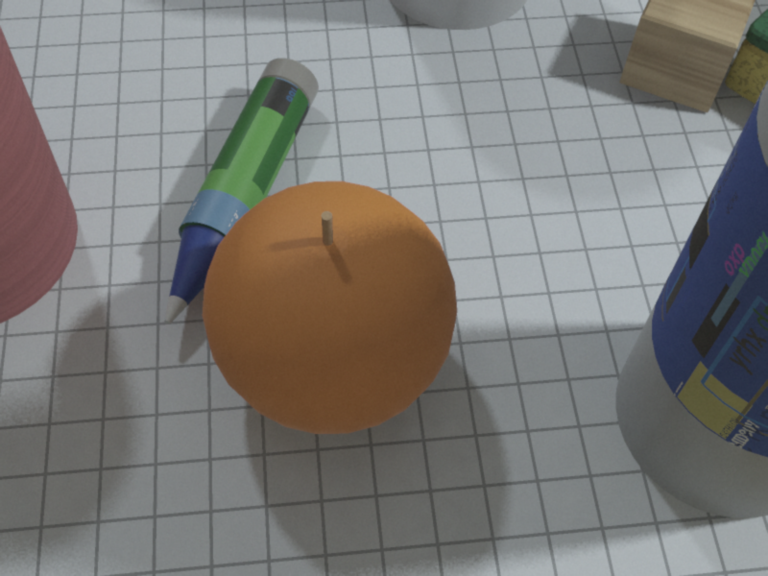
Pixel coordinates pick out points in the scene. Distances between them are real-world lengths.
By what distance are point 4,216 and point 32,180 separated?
13mm

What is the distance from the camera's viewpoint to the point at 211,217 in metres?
0.283

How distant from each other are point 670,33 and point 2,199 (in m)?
0.208

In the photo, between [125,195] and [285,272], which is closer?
[285,272]

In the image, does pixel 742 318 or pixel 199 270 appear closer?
pixel 742 318

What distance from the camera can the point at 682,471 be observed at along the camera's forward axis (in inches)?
9.86

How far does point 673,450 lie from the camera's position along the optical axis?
0.810 ft

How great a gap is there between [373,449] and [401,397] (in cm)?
3.3

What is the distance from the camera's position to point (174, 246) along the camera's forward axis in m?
0.301

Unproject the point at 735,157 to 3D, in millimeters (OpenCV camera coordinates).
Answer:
(68, -25, 190)

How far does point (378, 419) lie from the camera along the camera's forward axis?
0.796 ft

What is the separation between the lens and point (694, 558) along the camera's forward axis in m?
0.253

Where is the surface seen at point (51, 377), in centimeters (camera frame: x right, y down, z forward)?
(-9.4, 2.5, 27.6)

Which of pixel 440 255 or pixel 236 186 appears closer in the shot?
pixel 440 255

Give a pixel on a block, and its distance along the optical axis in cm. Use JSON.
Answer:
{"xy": [685, 48], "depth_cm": 31.6}

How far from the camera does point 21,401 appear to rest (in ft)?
0.893

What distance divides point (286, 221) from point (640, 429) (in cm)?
10.8

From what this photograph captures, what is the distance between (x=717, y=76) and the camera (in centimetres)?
32.0
